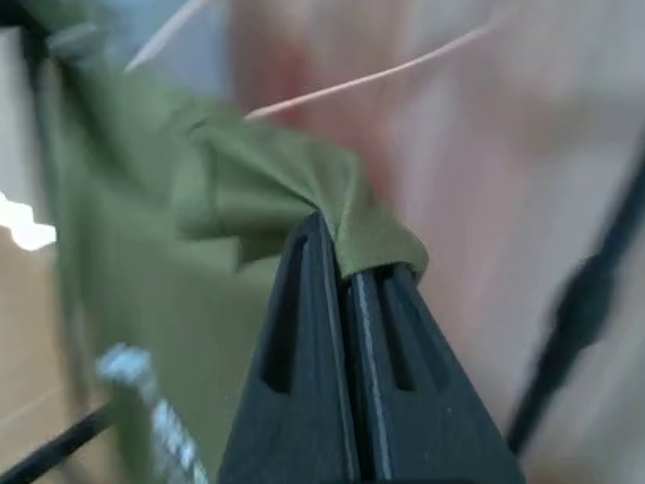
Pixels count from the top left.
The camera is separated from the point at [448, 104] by 22in.
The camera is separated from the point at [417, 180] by 24in.
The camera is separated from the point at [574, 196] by 21in.
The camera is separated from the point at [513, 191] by 22in.
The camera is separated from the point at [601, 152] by 20in.
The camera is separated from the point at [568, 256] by 22in.
